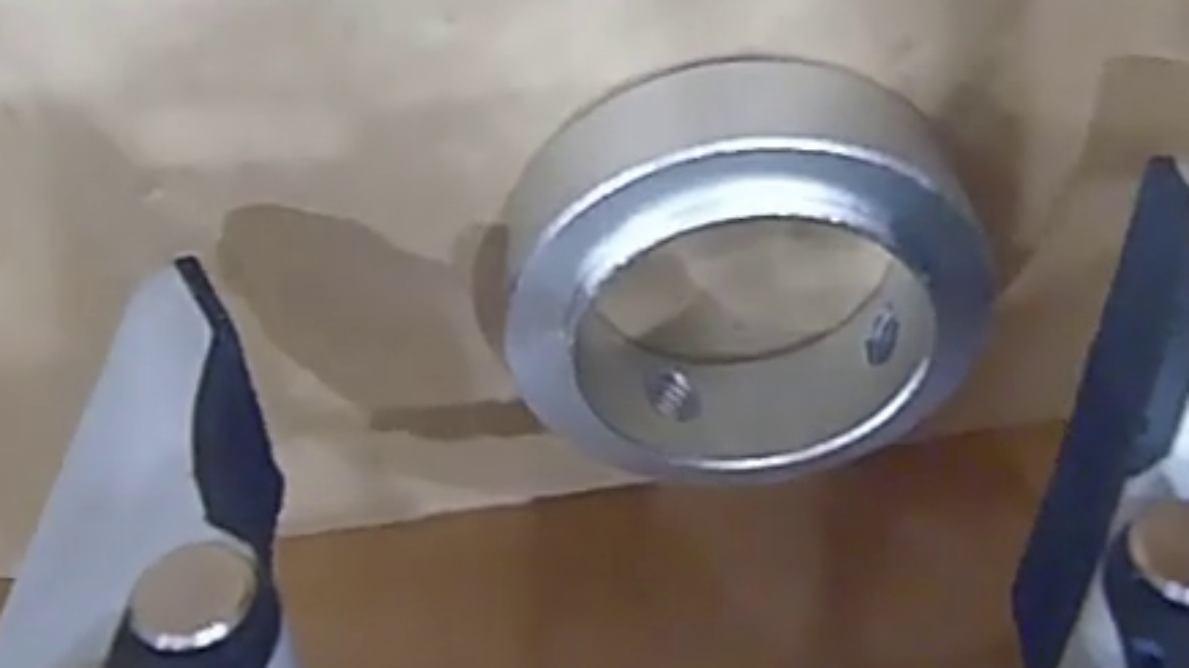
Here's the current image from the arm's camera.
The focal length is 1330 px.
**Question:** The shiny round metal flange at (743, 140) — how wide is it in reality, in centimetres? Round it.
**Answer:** Approximately 5 centimetres

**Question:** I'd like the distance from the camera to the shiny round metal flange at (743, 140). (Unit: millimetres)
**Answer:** Approximately 124 millimetres

